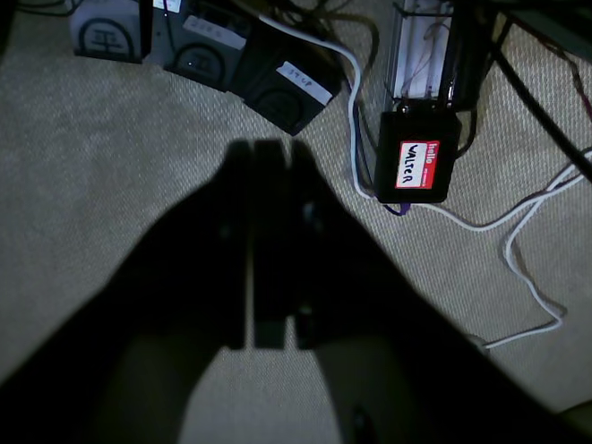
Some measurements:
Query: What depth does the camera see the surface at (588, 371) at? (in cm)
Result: 107.4 cm
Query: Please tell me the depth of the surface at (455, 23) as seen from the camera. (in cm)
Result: 57.4 cm
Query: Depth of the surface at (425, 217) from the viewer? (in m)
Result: 0.862 m
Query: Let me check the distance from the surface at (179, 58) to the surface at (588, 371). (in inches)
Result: 40.7 in
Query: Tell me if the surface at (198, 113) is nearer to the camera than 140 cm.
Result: Yes
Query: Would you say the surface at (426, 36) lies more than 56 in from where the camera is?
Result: No
